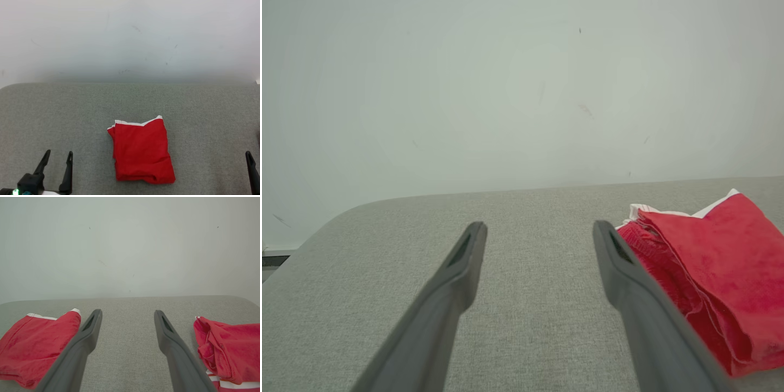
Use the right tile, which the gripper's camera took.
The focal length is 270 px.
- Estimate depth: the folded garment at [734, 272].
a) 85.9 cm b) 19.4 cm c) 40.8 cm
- b
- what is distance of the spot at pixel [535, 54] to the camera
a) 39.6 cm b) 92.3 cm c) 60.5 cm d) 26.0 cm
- c
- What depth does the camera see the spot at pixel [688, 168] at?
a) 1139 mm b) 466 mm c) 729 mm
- c
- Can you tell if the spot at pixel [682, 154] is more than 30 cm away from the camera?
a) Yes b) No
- a
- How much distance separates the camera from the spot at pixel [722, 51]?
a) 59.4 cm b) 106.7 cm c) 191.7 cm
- a
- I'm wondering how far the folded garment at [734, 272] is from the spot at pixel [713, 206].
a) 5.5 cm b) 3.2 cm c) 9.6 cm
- c
